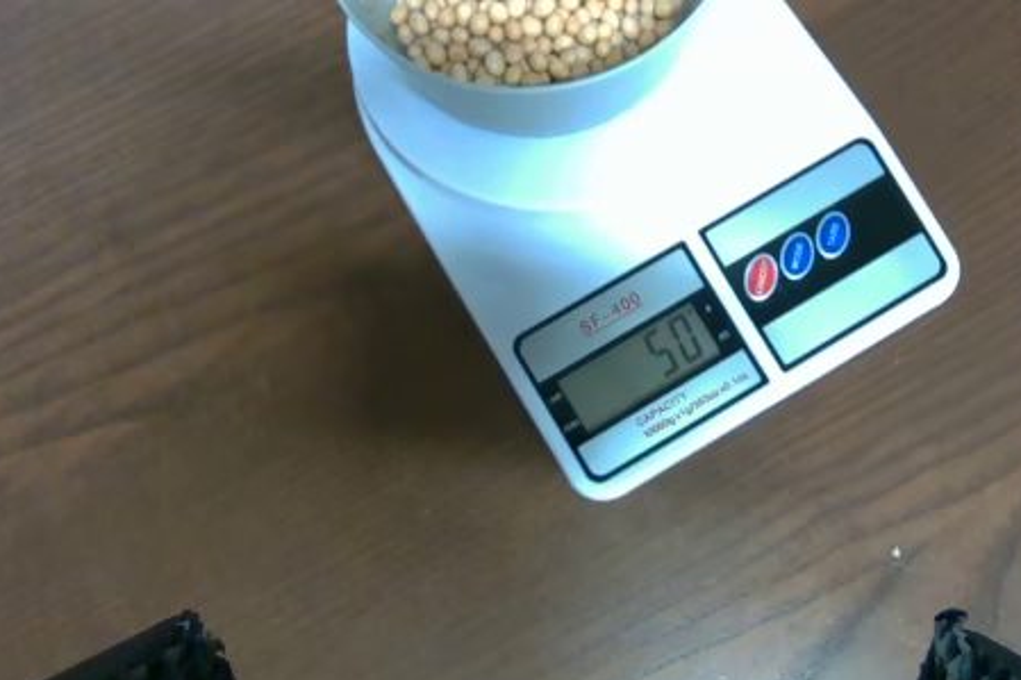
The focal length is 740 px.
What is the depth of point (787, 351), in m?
0.245
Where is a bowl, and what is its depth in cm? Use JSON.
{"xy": [558, 110], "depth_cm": 20.8}
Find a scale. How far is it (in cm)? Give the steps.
Pixel: (690, 249)
Edge pixels: (452, 282), (825, 58)
Apparent size = √((825 - 452)² + (282 - 58)²) = 435 px
Real size ≈ 15.0 cm
Distance from the camera = focal length × real size / apparent size = 740 × 15.0 / 435 = 25.5 cm
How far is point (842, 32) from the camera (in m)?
0.280
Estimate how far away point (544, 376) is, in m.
0.243
